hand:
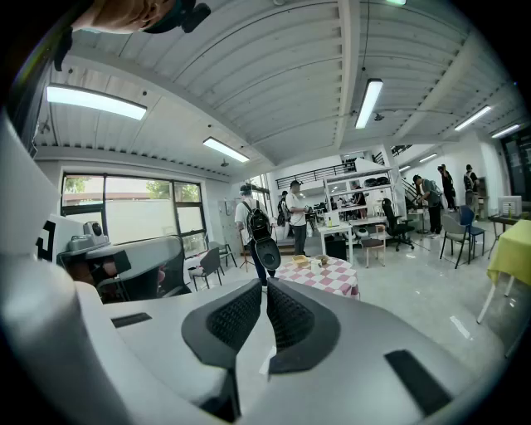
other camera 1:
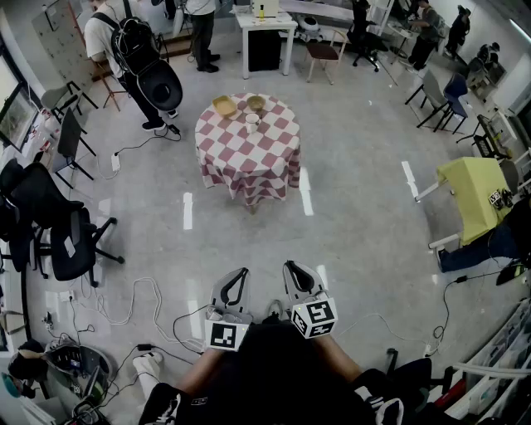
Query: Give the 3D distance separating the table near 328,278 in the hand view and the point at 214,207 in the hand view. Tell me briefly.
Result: 11 feet or so.
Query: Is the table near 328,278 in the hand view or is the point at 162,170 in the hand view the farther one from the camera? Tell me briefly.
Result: The point at 162,170 in the hand view, by depth.
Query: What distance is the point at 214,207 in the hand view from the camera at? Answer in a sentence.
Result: Its depth is about 12 feet.
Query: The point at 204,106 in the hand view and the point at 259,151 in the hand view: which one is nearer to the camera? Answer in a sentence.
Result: The point at 204,106 in the hand view is nearer.
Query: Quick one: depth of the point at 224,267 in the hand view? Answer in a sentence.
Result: The depth is 10 feet.
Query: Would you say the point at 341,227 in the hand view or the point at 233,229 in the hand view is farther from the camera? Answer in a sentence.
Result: That would be the point at 233,229 in the hand view.
